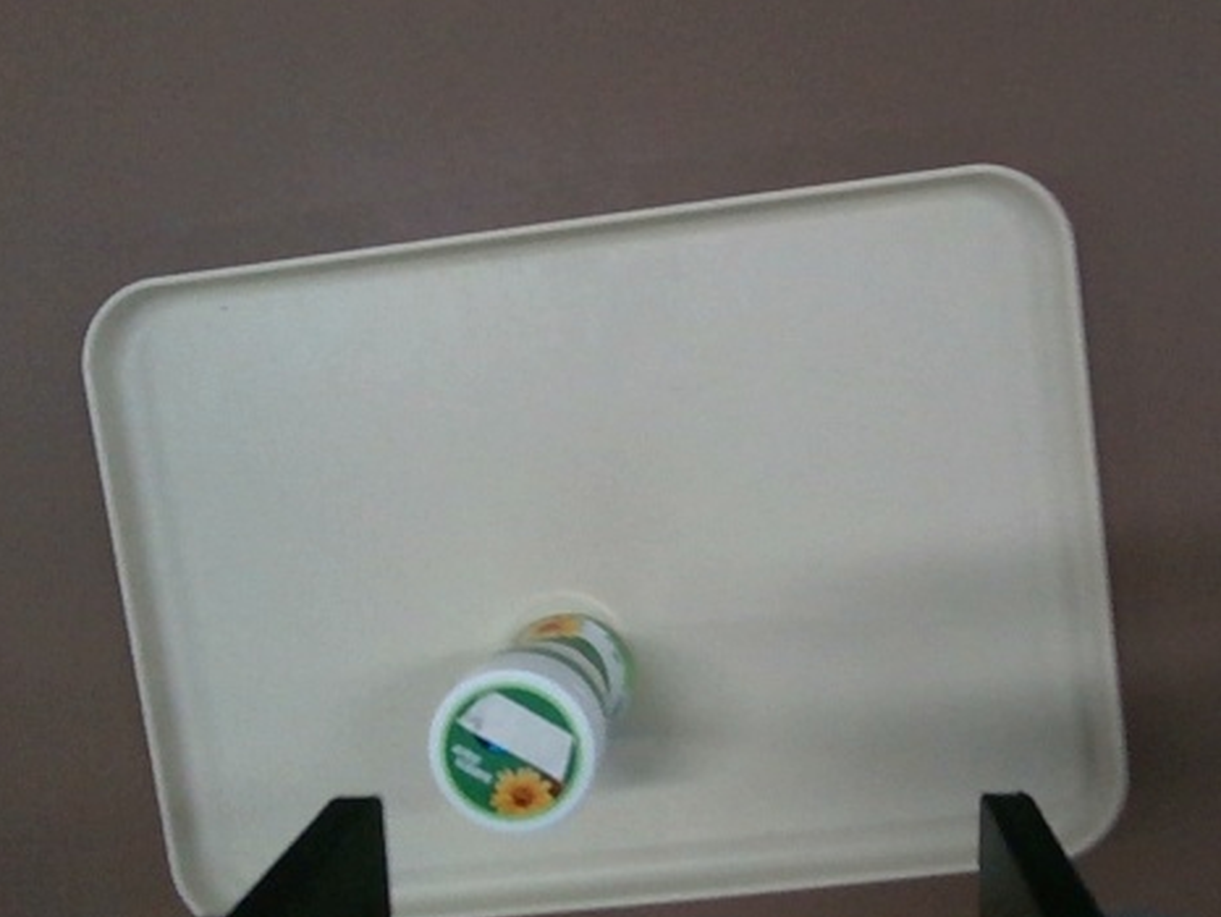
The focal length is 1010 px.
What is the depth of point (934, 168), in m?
0.381
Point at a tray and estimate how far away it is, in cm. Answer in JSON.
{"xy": [776, 433], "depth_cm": 38.9}
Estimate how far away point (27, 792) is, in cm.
41.2
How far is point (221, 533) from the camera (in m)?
0.399
